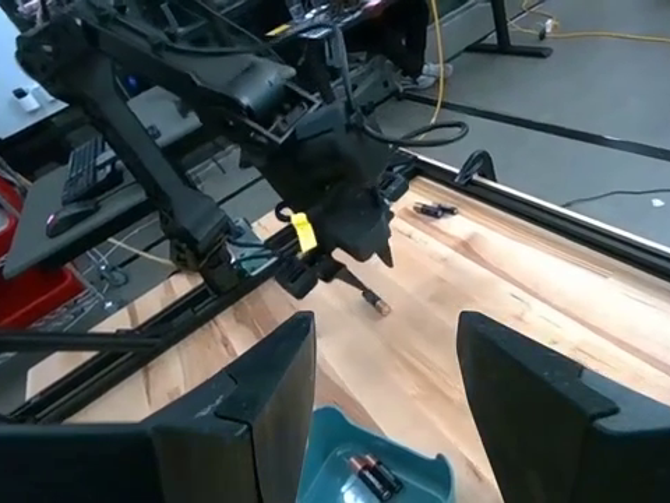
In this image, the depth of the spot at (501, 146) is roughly 93 in.
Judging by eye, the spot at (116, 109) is 21 in from the camera.
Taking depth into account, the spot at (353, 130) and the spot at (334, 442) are 12 in apart.
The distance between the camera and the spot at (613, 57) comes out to 103 in.
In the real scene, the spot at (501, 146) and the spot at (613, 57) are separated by 40 in, point to point.
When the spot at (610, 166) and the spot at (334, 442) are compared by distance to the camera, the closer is the spot at (334, 442).
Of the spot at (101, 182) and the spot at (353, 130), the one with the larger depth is the spot at (101, 182).
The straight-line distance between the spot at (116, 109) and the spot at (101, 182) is 25 in.
